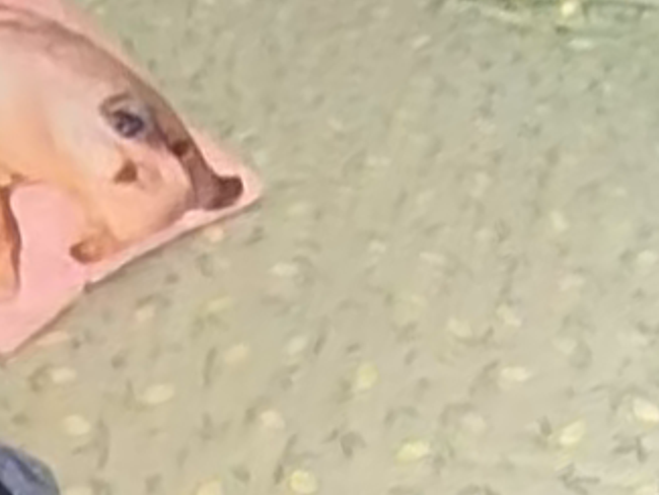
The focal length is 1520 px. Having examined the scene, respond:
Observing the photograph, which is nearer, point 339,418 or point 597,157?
point 339,418

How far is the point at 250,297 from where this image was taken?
1.20 m

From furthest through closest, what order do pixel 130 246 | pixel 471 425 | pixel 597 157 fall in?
1. pixel 597 157
2. pixel 130 246
3. pixel 471 425

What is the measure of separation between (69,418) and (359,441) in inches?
8.13

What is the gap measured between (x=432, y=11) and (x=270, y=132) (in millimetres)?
299

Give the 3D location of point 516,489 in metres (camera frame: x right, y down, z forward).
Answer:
(0.126, 0.163, 1.024)

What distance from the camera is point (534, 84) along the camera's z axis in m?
1.50

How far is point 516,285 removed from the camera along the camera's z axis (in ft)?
4.01

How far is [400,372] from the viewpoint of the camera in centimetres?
112.2

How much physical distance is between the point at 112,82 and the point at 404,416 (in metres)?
0.38

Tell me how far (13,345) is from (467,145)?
1.598 feet

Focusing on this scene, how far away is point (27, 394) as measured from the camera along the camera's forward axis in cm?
109.8

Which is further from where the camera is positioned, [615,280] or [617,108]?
[617,108]

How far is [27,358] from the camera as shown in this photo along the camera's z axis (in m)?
1.13

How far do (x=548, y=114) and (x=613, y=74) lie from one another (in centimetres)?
12.3

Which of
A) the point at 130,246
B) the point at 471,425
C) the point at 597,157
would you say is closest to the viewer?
the point at 471,425

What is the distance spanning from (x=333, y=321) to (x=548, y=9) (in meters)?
0.58

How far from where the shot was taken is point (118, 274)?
1.19m

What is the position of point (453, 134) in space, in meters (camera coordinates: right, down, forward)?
(0.116, -0.105, 1.422)

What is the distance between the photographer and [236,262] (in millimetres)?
1237

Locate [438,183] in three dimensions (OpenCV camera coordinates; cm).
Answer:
(9.8, -5.7, 135.8)

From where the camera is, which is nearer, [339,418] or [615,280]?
[339,418]

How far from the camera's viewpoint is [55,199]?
3.815 ft
